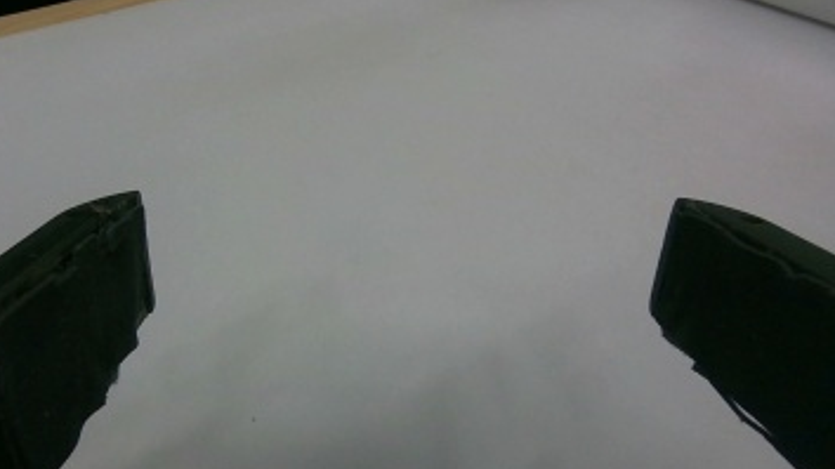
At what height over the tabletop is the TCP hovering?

Around 66 millimeters

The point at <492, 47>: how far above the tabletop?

Around 0 millimeters

